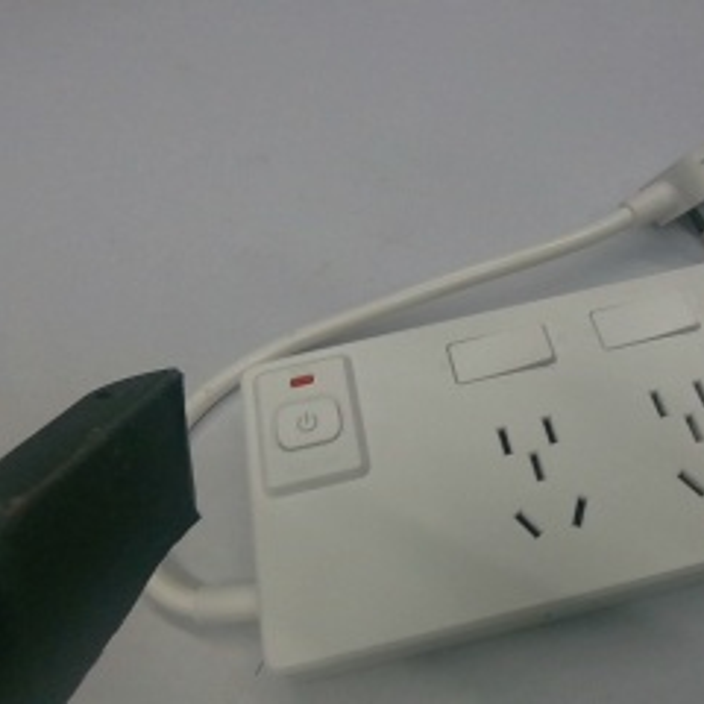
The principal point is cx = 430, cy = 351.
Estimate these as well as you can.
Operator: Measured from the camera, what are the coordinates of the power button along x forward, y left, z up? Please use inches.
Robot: (7.0, 1.3, -0.8)
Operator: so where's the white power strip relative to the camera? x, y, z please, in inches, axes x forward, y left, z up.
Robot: (6.5, -2.0, -1.4)
